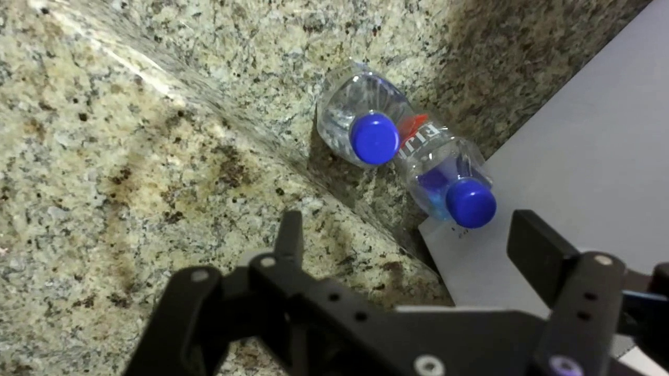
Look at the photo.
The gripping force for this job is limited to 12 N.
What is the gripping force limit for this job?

12 N

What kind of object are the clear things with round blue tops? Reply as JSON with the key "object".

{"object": "bottle"}

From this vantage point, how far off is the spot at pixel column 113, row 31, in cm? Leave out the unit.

27.9

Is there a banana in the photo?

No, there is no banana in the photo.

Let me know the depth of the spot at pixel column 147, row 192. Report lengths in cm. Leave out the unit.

30.6

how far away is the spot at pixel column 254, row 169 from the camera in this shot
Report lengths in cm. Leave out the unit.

30.2

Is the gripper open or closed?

The gripper is open.

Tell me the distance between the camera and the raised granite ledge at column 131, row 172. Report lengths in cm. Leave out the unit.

29.9

